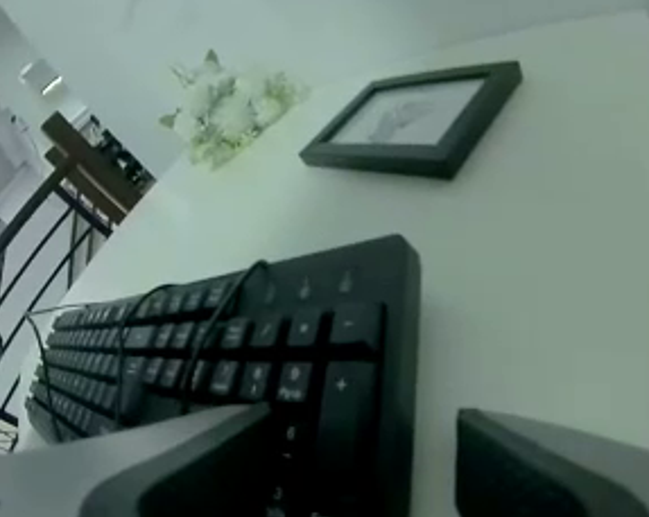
Checking the surface at (182, 39) against the Enter key at (326, 515), the one with less depth is the Enter key at (326, 515).
Looking through the camera, the surface at (227, 55) is about 486 mm away.
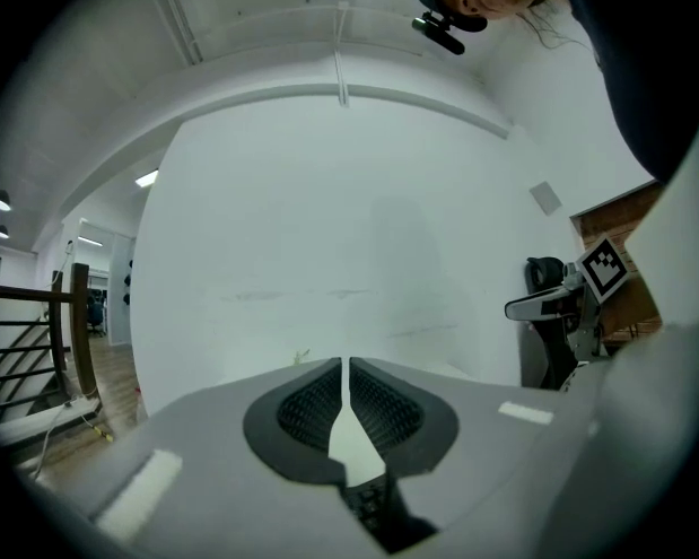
Looking through the camera, the surface at (369, 184) is about 605 mm away.
